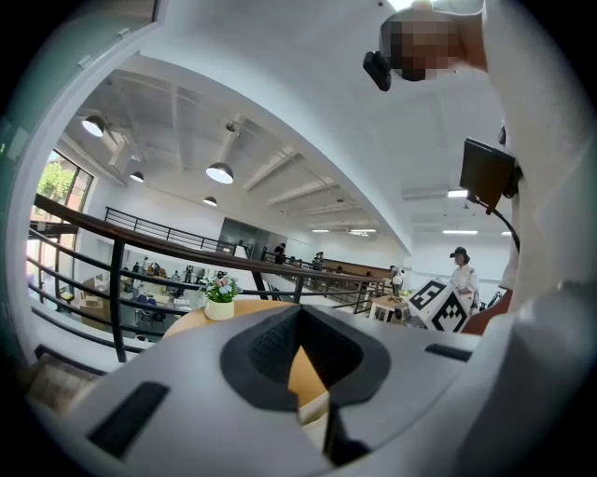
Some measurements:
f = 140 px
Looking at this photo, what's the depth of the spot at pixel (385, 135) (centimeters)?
197.8 centimeters
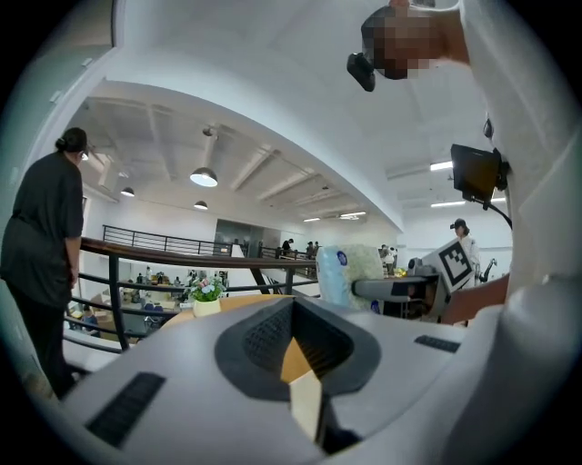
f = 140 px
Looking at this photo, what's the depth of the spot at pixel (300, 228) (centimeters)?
694.3 centimeters
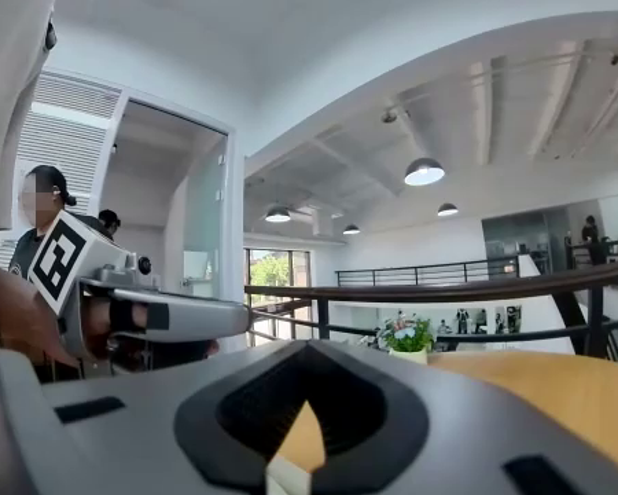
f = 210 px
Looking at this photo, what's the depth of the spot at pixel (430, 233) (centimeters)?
499.1 centimeters
